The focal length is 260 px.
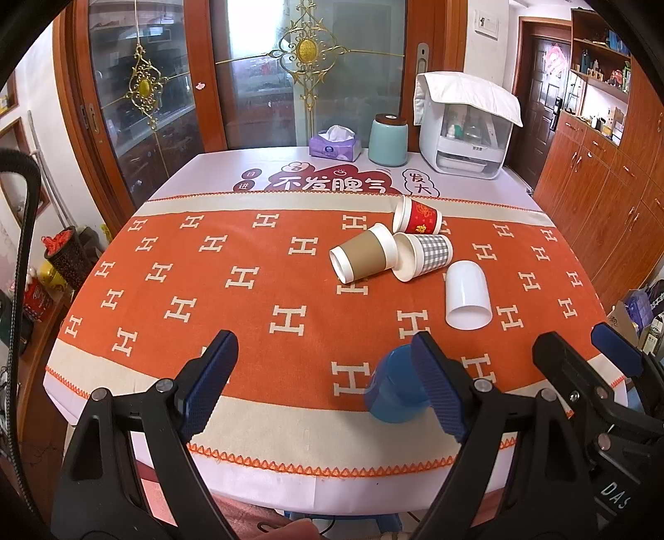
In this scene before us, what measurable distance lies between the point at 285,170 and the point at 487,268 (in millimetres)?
557

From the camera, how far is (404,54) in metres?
0.581

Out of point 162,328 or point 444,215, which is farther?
point 444,215

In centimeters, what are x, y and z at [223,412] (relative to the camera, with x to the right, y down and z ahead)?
(-12.4, 18.2, 25.1)

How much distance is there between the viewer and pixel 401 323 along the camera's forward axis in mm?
342

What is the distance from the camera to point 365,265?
36.2 centimetres

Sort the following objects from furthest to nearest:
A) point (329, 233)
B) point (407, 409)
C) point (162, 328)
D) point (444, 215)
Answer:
point (444, 215) → point (329, 233) → point (162, 328) → point (407, 409)

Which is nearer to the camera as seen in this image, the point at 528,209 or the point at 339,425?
the point at 339,425

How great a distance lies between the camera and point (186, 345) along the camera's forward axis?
1.022 ft

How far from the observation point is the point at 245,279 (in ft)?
1.306

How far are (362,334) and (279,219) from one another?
0.292m

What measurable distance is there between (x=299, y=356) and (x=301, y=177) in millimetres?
472

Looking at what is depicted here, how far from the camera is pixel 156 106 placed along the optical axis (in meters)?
0.709

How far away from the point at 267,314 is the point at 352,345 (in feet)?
0.424

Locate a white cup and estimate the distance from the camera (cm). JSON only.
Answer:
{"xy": [467, 299], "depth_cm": 29.8}

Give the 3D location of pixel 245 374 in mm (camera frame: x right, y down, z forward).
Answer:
(-101, 142, 290)

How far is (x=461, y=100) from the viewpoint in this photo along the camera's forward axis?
0.484 meters

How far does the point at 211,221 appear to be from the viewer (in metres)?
0.512
